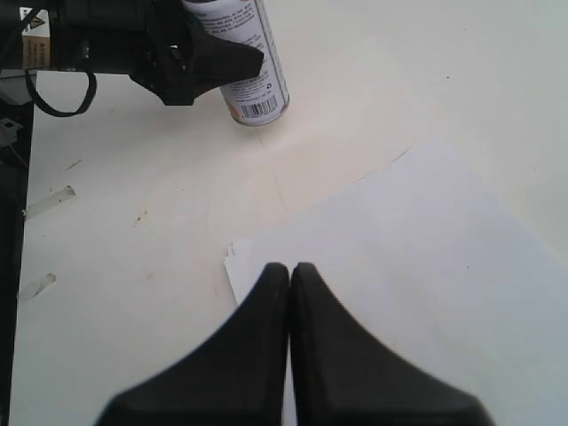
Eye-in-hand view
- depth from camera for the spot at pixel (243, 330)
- 8.0 cm
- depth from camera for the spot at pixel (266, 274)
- 10.6 cm
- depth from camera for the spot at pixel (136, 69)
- 35.7 cm
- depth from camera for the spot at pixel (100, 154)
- 53.8 cm
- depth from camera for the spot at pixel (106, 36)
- 32.6 cm
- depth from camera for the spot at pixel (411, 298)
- 32.4 cm
